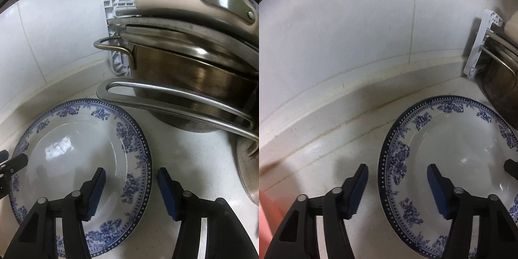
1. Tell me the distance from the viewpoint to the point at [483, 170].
11.8 cm or so.
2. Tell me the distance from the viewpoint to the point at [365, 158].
13.4 cm or so.
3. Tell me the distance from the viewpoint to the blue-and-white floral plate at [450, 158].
13.0 cm or so.
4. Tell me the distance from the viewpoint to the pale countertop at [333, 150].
13.9 cm or so.
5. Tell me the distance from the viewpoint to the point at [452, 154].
13.2 cm or so.
